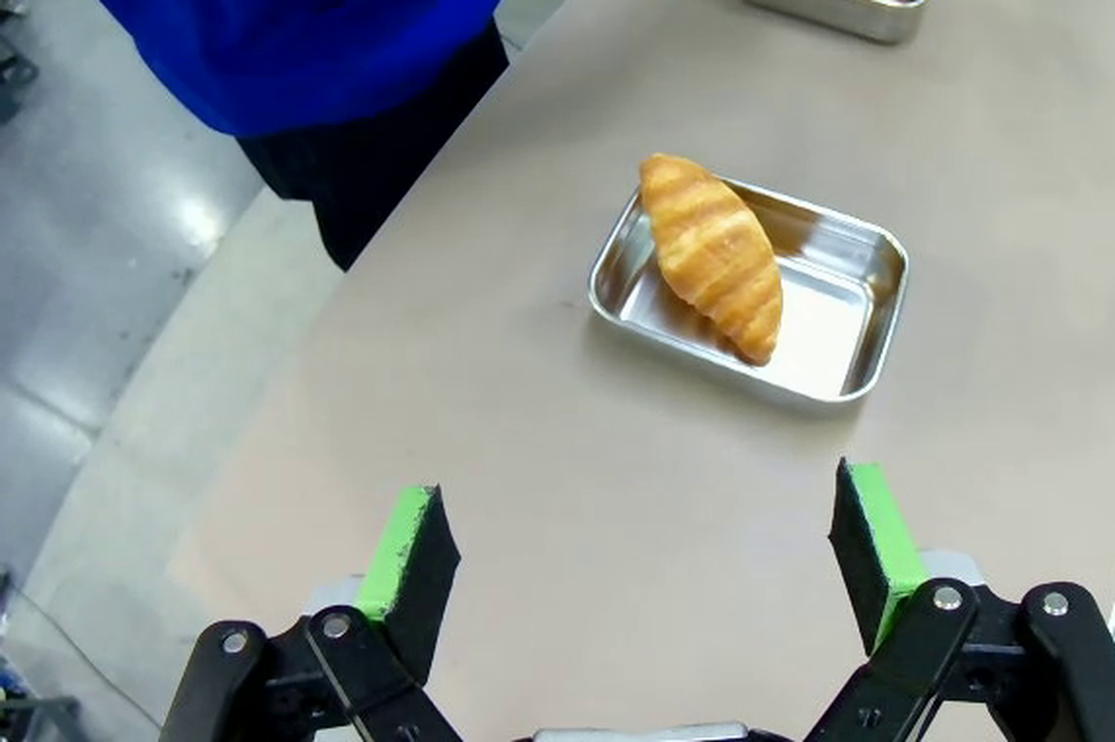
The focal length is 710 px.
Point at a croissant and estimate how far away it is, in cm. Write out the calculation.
Position in the image: (717, 264)
Edges: (641, 179), (780, 318)
Apparent size = sqrt((780 - 641)**2 + (318 - 179)**2) = 197 px
Actual size ~ 12.6 cm
Distance = focal length * actual size / apparent size = 710 * 12.6 / 197 = 45.4 cm
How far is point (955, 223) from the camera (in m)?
0.502
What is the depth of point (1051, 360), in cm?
44.1
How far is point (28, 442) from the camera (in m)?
1.445
